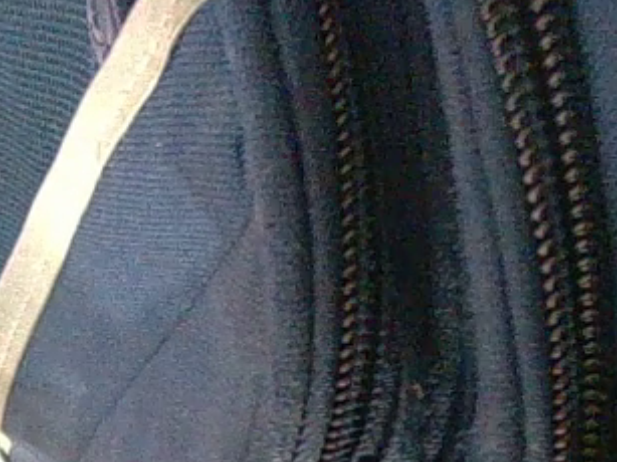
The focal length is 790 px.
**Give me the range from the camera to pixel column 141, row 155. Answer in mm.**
123 millimetres

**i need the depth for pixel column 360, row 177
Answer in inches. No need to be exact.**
3 inches

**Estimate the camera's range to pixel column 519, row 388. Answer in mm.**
75 millimetres

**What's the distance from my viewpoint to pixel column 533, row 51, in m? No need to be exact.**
0.07 metres

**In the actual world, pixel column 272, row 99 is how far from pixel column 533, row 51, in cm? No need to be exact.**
3 centimetres

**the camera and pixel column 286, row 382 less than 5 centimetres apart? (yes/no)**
no

